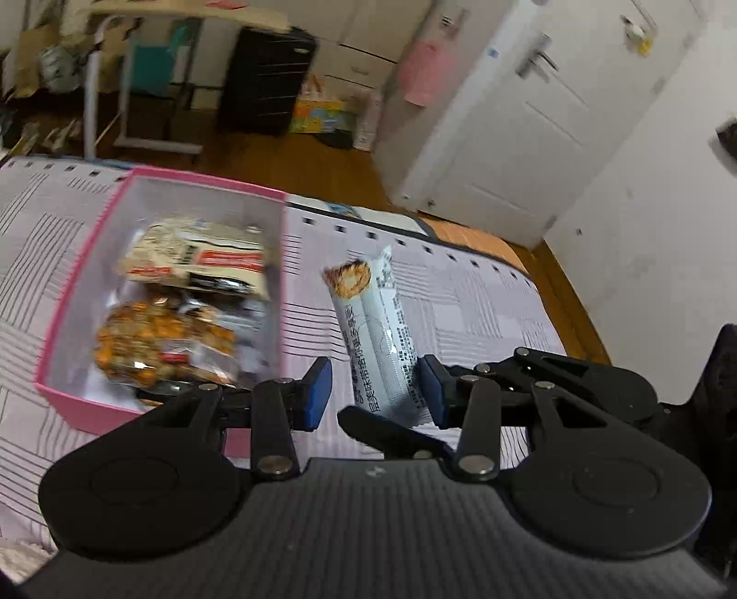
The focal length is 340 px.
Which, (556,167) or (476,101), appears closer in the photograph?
(476,101)

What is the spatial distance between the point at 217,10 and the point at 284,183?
2.453 feet

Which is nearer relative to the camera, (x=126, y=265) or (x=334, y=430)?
(x=126, y=265)

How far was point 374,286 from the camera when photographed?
0.480 ft

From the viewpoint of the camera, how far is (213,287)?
29.1 centimetres

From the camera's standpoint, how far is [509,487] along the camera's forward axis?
5.2 cm

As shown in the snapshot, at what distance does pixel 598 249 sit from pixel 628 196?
0.319 m

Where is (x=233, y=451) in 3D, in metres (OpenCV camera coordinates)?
(-0.119, 0.141, 0.253)

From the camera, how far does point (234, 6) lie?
2.250 feet

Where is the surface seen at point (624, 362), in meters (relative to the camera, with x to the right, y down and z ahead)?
(1.171, 0.356, 1.268)

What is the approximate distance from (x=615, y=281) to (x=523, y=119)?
87.8 centimetres

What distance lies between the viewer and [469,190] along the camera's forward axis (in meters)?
1.488

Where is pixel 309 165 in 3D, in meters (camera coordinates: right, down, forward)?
(-0.277, -0.528, 1.427)

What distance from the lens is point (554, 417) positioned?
7.2 cm

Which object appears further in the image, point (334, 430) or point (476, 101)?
point (476, 101)

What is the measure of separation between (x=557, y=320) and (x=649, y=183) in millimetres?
844

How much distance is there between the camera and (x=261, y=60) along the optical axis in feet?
3.680

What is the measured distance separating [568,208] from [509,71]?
2.972 ft

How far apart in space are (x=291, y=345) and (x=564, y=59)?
4.700ft

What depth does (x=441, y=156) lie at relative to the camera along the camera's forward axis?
1.330 m

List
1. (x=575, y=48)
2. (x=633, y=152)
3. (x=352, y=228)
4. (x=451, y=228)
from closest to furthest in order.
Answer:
(x=352, y=228)
(x=451, y=228)
(x=575, y=48)
(x=633, y=152)

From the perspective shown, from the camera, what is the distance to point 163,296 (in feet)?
0.993

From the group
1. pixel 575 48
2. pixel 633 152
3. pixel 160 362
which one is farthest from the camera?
pixel 633 152
